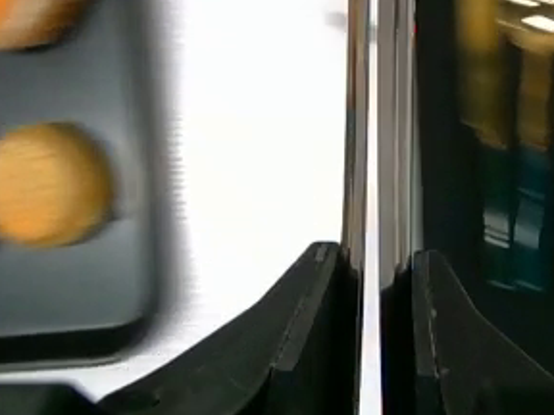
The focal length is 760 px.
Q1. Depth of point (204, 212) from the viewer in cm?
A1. 44.2 centimeters

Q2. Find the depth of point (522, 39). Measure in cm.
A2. 40.2 centimeters

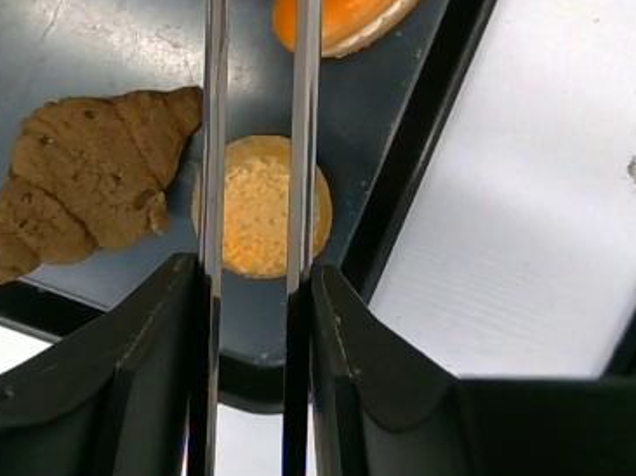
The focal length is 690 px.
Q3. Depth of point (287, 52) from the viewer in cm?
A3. 32.3 centimeters

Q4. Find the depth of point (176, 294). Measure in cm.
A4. 11.9 centimeters

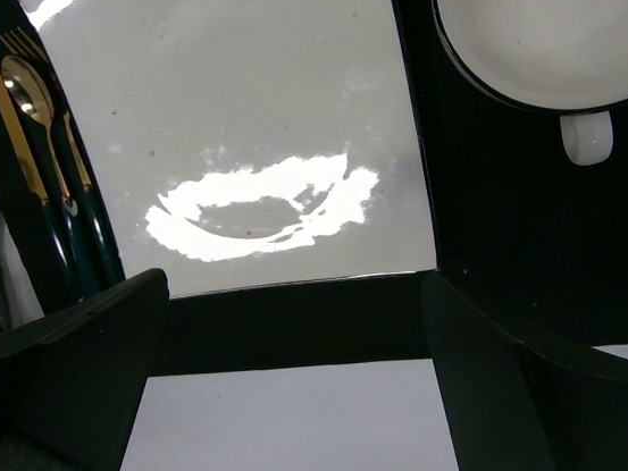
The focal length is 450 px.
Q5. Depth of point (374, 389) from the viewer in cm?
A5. 30.2 centimeters

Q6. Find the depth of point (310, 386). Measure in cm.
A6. 31.7 centimeters

